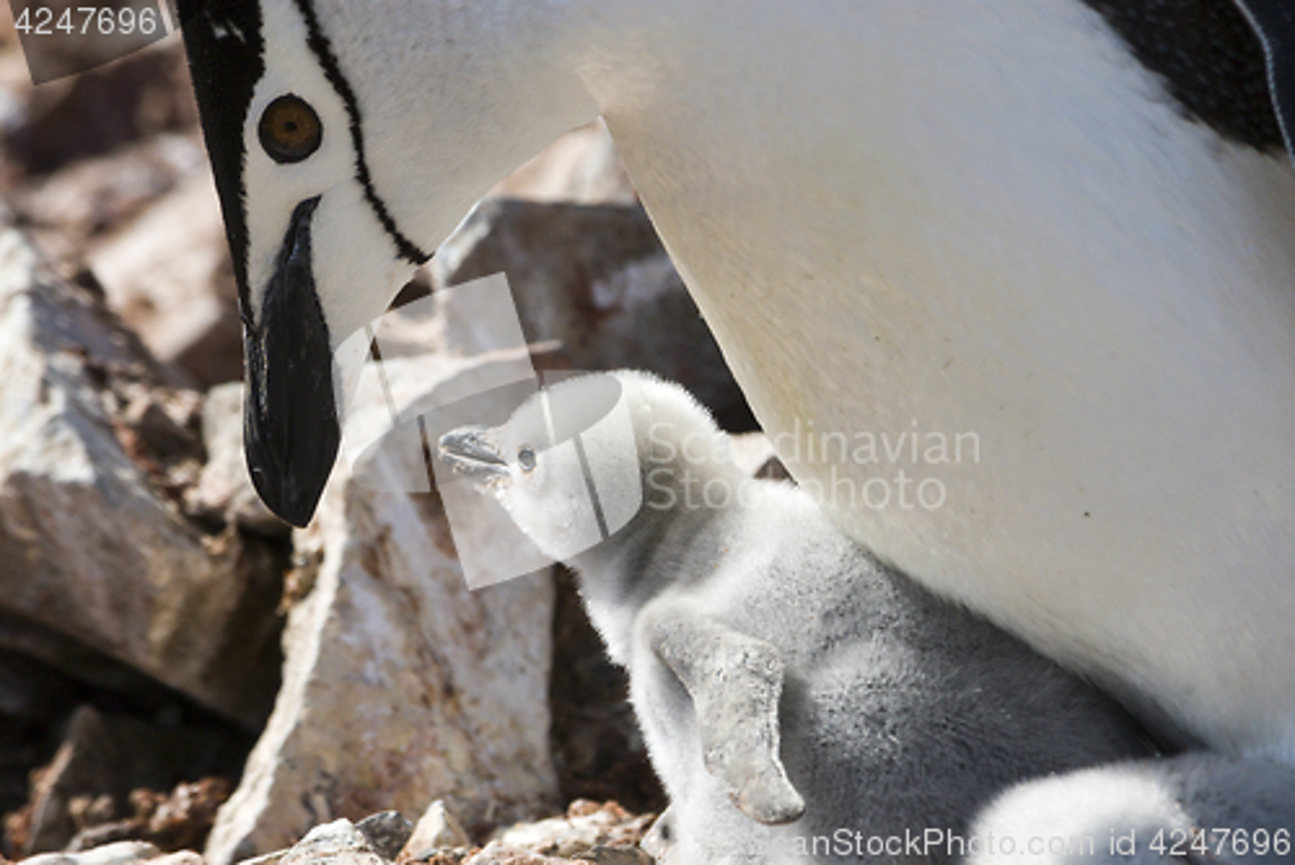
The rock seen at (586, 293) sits 49.4 cm from the camera.
